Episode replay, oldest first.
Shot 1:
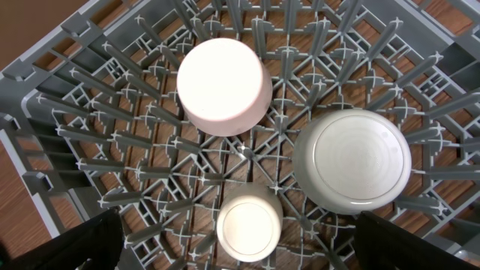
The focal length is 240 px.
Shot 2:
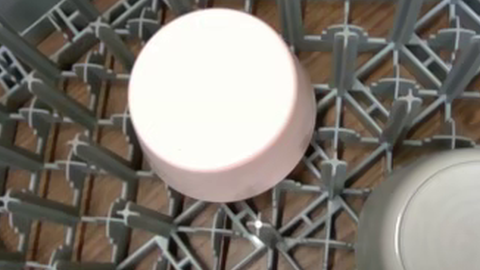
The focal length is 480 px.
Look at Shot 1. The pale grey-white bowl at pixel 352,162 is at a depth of 230 mm.
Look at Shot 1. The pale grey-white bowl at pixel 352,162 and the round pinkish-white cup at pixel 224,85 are 152 mm apart.
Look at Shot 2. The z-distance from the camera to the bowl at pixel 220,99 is 268 mm.
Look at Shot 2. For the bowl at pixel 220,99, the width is 99 mm.
